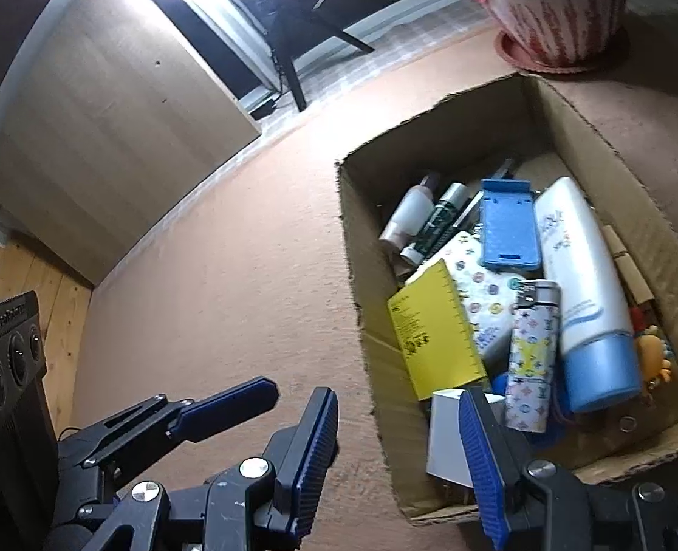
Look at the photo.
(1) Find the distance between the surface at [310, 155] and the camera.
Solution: around 17.0 inches
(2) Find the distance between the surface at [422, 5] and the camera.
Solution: around 19.7 inches
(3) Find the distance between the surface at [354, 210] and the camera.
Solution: around 10.5 inches
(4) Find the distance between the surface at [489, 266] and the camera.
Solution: around 8.1 inches
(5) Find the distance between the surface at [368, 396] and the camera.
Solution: around 9.9 inches
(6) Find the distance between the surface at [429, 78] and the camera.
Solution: around 15.1 inches
